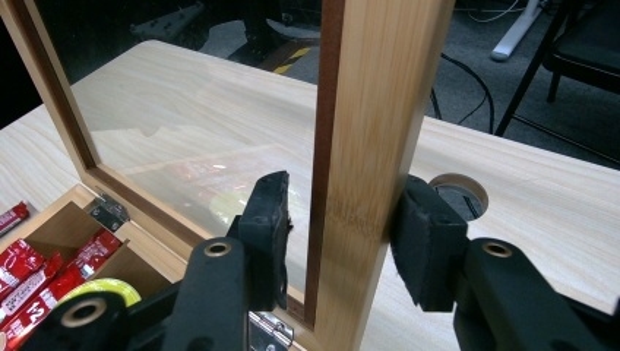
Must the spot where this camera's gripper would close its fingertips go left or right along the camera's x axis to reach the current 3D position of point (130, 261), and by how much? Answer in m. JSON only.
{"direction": "left", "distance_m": 0.122}

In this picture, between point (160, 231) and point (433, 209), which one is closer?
point (433, 209)

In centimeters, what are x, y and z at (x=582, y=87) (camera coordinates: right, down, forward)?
(104.7, -33.8, 120.9)

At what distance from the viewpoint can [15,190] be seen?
350mm

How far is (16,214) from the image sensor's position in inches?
12.40

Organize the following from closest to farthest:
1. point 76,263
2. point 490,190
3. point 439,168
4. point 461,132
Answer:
point 76,263 < point 490,190 < point 439,168 < point 461,132

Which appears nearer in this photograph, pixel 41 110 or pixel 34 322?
pixel 34 322

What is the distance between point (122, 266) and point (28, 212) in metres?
0.213

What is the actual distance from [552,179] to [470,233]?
9.4 cm

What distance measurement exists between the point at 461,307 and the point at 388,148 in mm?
39

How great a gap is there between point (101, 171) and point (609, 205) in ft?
1.279

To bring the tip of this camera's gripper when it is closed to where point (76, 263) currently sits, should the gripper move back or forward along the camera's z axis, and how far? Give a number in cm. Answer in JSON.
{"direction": "forward", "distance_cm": 9.6}

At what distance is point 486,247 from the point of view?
69 mm

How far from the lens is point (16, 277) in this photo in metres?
0.194

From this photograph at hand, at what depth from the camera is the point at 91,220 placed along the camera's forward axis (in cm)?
24.0

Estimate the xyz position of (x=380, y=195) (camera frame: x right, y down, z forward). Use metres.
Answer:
(0.018, 0.005, 0.078)

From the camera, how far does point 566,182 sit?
0.265 meters

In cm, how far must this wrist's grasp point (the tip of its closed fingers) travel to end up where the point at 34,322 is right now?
18.6

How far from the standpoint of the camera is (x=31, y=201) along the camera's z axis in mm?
337

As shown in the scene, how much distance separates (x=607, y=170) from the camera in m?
0.267

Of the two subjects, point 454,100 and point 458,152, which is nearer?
point 458,152

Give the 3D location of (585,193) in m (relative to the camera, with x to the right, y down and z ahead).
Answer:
(0.225, 0.015, 0.257)

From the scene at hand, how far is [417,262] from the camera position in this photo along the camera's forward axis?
0.077m

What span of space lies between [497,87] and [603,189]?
120.2cm

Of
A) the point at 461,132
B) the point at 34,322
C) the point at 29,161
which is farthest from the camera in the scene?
the point at 29,161

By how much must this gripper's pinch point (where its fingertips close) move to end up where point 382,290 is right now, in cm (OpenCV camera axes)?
(4.4, 7.7, 11.9)

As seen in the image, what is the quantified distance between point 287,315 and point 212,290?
0.108 m
